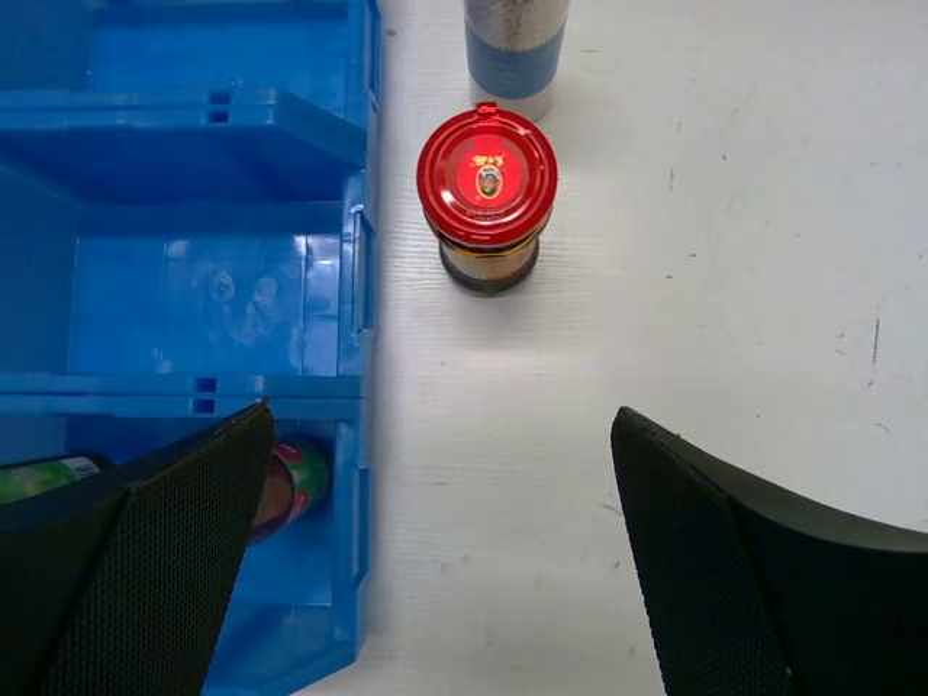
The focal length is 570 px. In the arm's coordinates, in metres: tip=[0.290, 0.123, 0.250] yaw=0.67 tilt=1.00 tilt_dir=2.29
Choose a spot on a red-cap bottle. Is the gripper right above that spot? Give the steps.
Red-cap bottle: pixel (487, 171)
Where the gripper would land: (479, 421)
Gap right in the image ≈ 0.009 m
Gap up in the image ≈ 0.114 m
Image right, in the arm's axes = (cos(yaw), sin(yaw)) = (cos(0.67), sin(0.67)) = (0.784, 0.621)
Image up, in the arm's axes = (-sin(yaw), cos(yaw)) = (-0.621, 0.784)
Move = gap right × image right + gap up × image up = 0.009 × (0.784, 0.621) + 0.114 × (-0.621, 0.784) = (-0.064, 0.095) m
Goal = tip + move = (0.290, 0.123) + (-0.064, 0.095) = (0.226, 0.218) m
Distance to move = √((-0.064)² + 0.095²) = 0.115 m
Lined up (within 0.02 m)? 0.115 ≥ 0.02, so no
